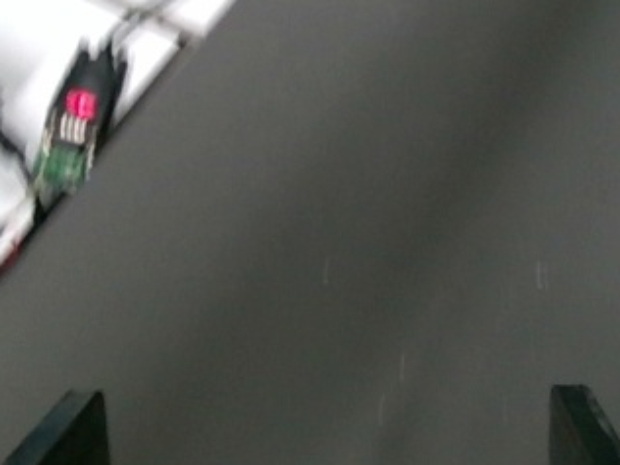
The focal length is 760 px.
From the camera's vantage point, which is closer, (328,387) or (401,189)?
(328,387)

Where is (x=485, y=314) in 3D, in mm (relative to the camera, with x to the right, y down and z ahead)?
(89, 41, 385)

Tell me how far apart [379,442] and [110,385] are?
0.446 ft

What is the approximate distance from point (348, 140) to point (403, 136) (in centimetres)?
3.2

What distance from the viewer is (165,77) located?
1.537 ft

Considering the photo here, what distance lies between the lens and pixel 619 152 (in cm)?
41.1

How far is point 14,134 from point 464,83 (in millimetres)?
267

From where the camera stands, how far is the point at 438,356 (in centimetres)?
38.0

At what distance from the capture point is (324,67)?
0.456 m

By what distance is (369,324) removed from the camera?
1.282 ft

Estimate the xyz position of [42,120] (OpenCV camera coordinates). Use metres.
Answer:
(-0.160, -0.068, 0.468)

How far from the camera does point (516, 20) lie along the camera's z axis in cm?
45.3

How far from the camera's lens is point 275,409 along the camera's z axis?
38.1 centimetres

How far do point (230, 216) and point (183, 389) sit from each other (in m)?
0.094

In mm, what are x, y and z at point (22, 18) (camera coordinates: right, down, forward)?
(-188, -141, 505)

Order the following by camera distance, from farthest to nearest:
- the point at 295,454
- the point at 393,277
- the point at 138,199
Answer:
the point at 138,199, the point at 393,277, the point at 295,454

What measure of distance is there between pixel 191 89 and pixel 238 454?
213 millimetres

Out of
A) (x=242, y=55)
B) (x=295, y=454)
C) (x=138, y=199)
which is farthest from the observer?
(x=242, y=55)

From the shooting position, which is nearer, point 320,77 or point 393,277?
point 393,277

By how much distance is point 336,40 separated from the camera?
463mm

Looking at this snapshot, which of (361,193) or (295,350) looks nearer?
(295,350)

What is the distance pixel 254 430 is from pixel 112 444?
0.068m

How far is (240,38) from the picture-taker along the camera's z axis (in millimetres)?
473
